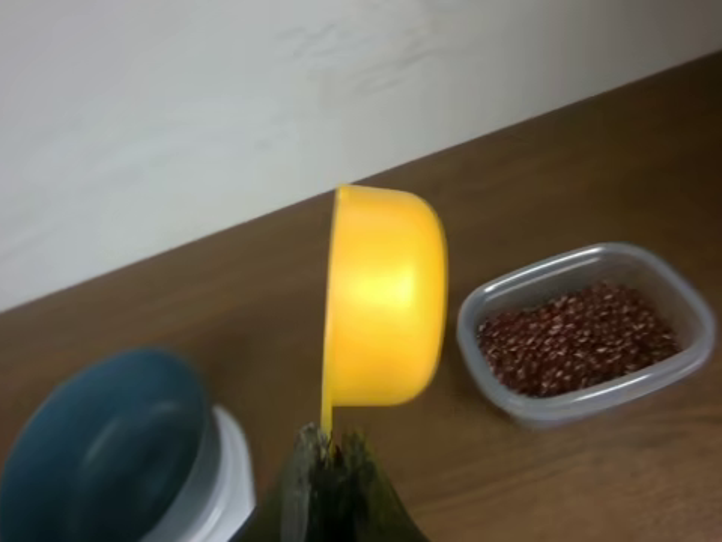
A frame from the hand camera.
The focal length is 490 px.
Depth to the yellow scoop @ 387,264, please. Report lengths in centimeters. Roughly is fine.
10
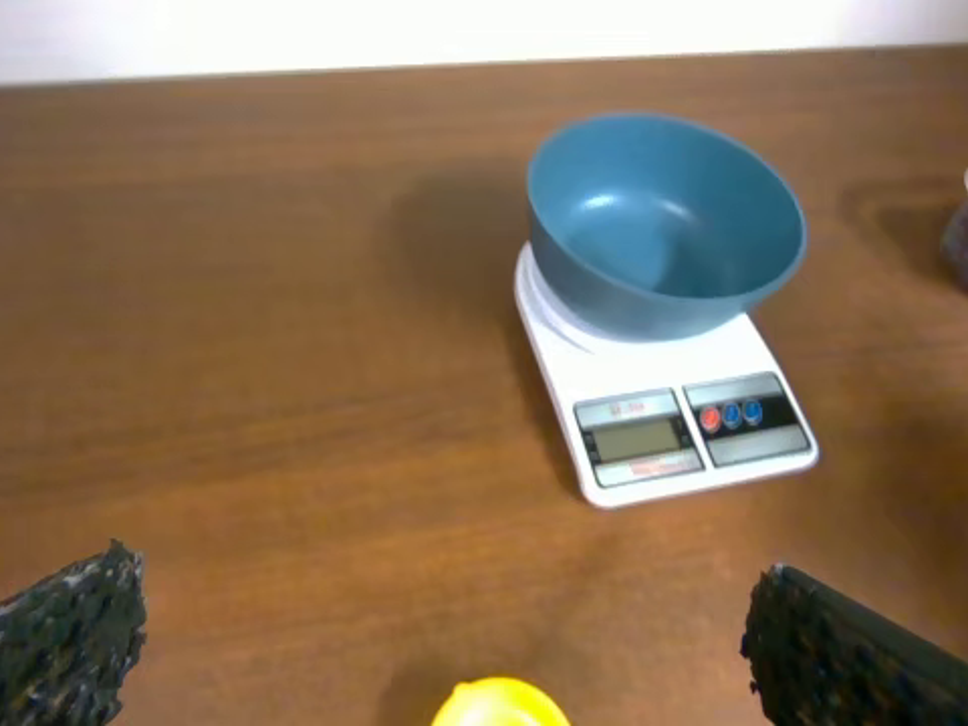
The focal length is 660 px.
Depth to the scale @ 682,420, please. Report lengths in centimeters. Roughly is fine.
40
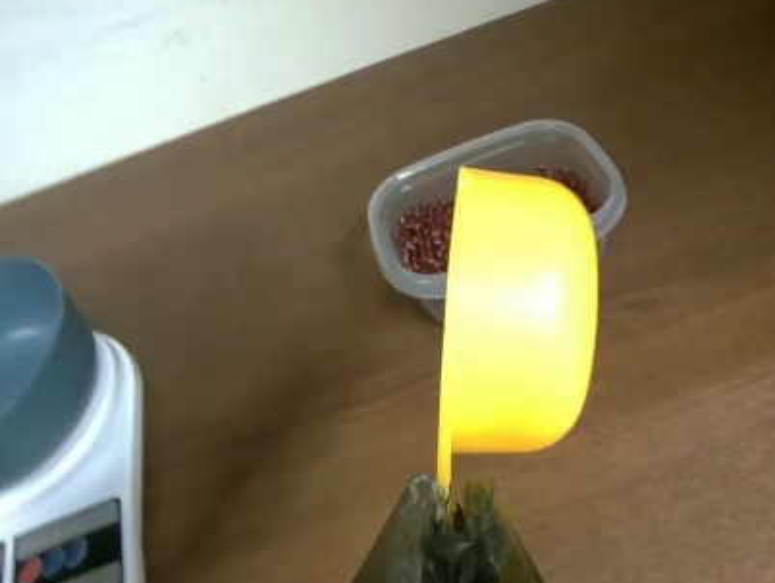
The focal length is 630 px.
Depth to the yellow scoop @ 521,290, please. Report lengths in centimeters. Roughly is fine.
9
